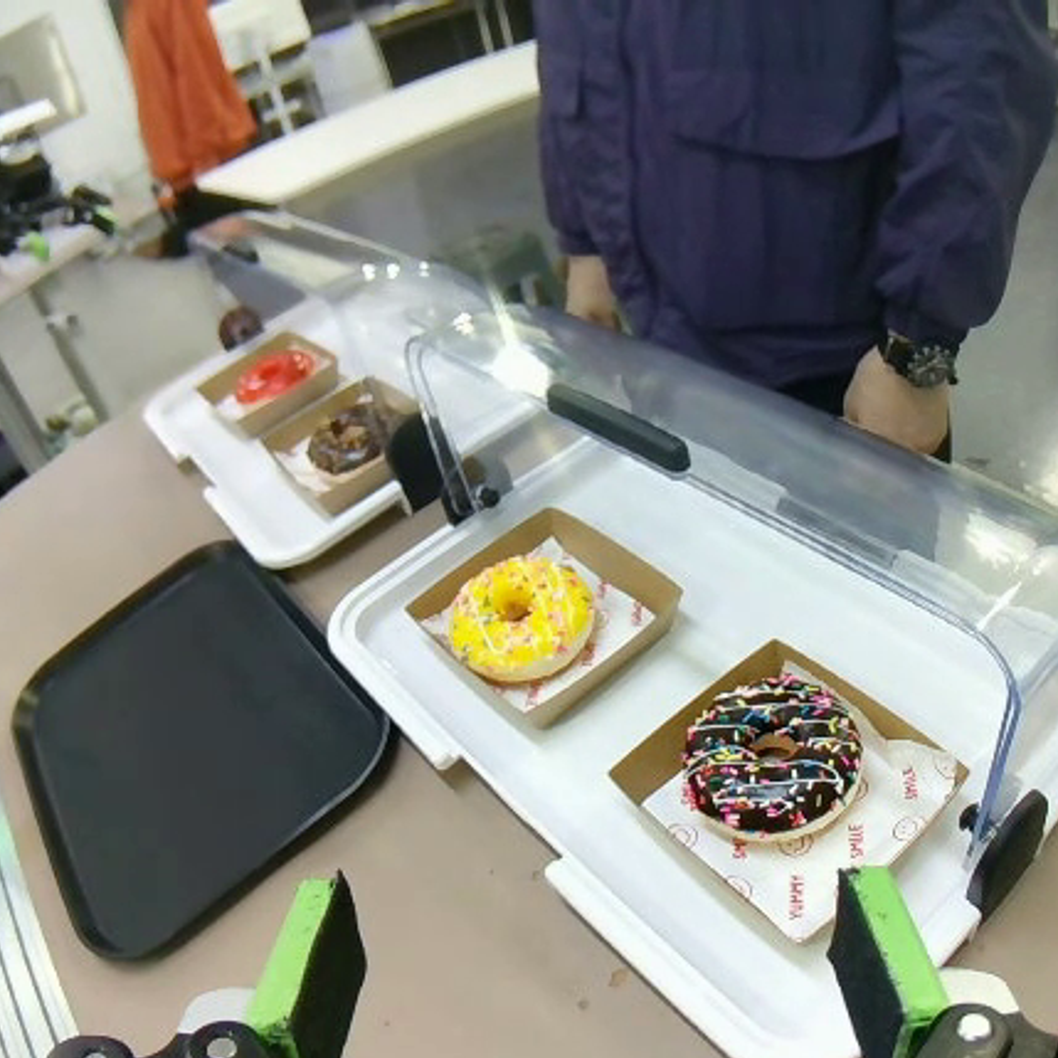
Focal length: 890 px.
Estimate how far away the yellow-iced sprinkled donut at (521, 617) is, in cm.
58.5
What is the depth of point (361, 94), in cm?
320.2
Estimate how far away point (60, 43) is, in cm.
261.2
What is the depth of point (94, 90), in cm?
283.9
